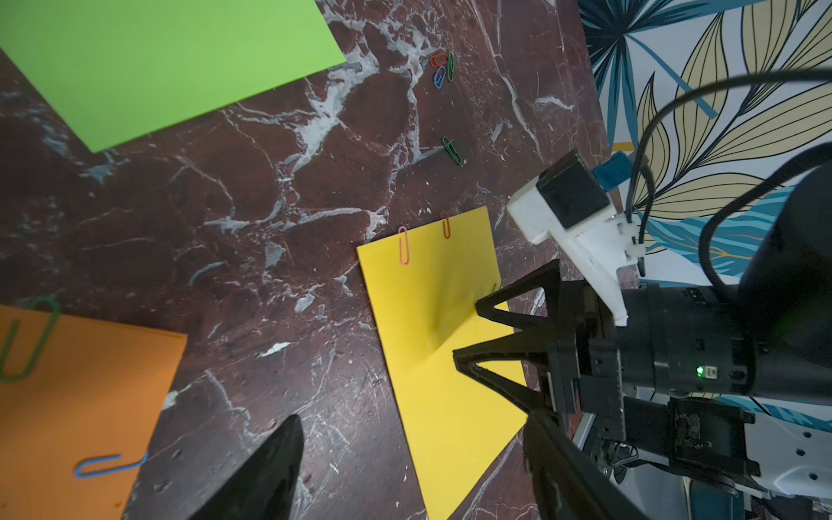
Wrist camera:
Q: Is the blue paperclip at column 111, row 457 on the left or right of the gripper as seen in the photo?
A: Left.
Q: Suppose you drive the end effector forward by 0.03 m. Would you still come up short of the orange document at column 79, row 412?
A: No.
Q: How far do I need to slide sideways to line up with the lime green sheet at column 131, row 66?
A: Left by 13.0 cm.
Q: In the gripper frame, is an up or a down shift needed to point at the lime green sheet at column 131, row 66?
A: Up.
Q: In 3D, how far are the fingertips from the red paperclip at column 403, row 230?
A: 14.9 cm.
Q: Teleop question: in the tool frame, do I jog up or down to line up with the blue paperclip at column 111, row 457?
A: Down.
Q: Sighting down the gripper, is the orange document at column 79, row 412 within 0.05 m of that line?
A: No.
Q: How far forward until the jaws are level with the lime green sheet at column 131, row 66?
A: 9.4 cm.
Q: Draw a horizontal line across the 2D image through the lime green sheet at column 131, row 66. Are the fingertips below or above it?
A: Below.
